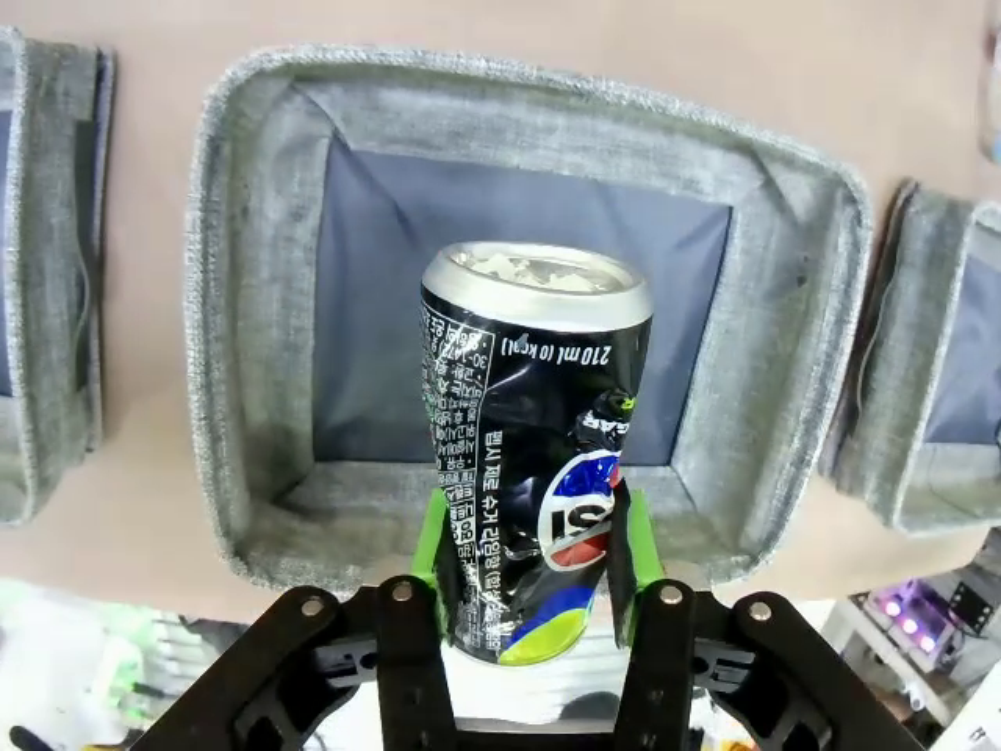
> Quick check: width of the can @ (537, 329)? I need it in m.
0.041
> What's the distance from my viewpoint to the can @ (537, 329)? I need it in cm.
10.2
